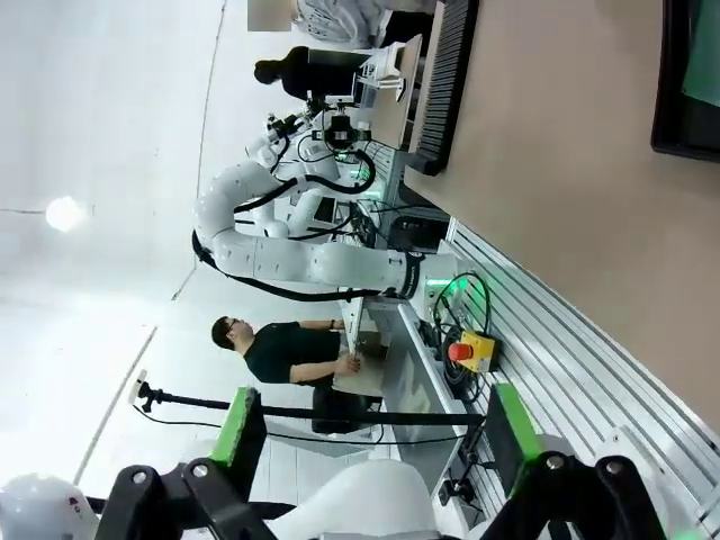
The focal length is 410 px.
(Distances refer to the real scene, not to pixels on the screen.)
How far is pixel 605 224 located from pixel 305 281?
783 mm

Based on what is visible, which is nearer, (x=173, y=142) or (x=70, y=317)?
(x=70, y=317)

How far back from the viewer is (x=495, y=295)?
88.8cm

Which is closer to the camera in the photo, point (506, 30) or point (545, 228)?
point (545, 228)

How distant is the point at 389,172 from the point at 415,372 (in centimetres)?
124.6

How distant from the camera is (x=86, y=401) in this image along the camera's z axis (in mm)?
2792

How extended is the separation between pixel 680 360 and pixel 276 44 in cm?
500.2

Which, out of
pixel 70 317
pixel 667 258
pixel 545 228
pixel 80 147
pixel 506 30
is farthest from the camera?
pixel 80 147

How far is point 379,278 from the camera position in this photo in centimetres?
104.0

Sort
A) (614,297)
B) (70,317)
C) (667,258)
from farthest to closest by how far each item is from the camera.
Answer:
(70,317)
(614,297)
(667,258)

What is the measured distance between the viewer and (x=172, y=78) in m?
4.154

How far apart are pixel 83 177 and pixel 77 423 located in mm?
3464

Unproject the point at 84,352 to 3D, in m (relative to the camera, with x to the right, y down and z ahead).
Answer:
(-2.740, 0.736, 3.325)

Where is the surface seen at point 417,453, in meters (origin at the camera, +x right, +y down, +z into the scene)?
(0.162, 0.501, 1.079)

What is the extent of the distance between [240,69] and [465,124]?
444.9cm

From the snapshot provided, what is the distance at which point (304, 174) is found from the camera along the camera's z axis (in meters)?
1.165

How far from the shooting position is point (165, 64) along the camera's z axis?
4.039 metres

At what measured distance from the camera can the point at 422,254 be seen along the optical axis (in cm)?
107.1

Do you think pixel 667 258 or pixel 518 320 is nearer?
pixel 667 258

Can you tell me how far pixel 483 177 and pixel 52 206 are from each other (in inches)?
148.80

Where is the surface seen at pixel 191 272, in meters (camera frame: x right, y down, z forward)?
(-2.361, -0.079, 5.325)

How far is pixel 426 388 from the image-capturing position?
3.487 feet

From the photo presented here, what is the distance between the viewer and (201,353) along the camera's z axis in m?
3.834
